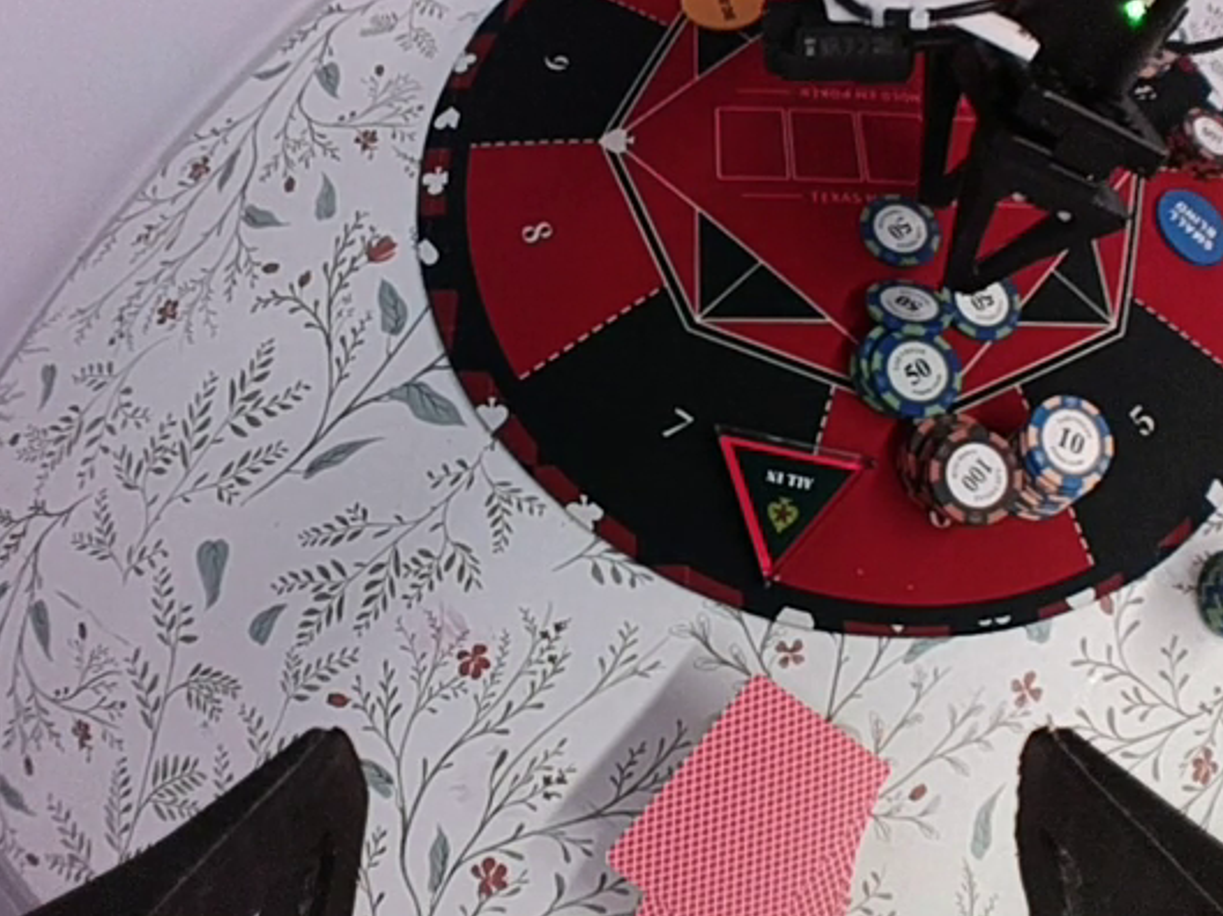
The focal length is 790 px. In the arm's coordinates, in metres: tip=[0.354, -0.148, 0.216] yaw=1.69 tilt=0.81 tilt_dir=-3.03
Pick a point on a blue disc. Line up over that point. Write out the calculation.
Blue disc: pixel (1194, 227)
Where the gripper would land: (687, 708)
Gap right in the image ~ 0.280 m
Gap up in the image ~ 0.224 m
Image right, in the arm's axes = (cos(yaw), sin(yaw)) = (cos(1.69), sin(1.69)) = (-0.119, 0.993)
Image up, in the arm's axes = (-sin(yaw), cos(yaw)) = (-0.993, -0.119)
Move = gap right * image right + gap up * image up = 0.280 * (-0.119, 0.993) + 0.224 * (-0.993, -0.119) = (-0.256, 0.251) m
Target = tip + move = (0.354, -0.148) + (-0.256, 0.251) = (0.098, 0.103) m
Length of the move = sqrt((-0.256)**2 + 0.251**2) = 0.359 m
Lined up before the move (within 0.02 m)? 0.359 >= 0.02, so no
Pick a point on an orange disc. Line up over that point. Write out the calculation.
Orange disc: pixel (722, 1)
Where the gripper would land: (687, 708)
Gap right in the image ~ 0.022 m
Gap up in the image ~ 0.370 m
Image right, in the arm's axes = (cos(yaw), sin(yaw)) = (cos(1.69), sin(1.69)) = (-0.119, 0.993)
Image up, in the arm's axes = (-sin(yaw), cos(yaw)) = (-0.993, -0.119)
Move = gap right * image right + gap up * image up = 0.022 * (-0.119, 0.993) + 0.370 * (-0.993, -0.119) = (-0.370, -0.022) m
Target = tip + move = (0.354, -0.148) + (-0.370, -0.022) = (-0.016, -0.170) m
Length of the move = sqrt((-0.370)**2 + (-0.022)**2) = 0.371 m
Lined up before the move (within 0.02 m)? 0.371 >= 0.02, so no
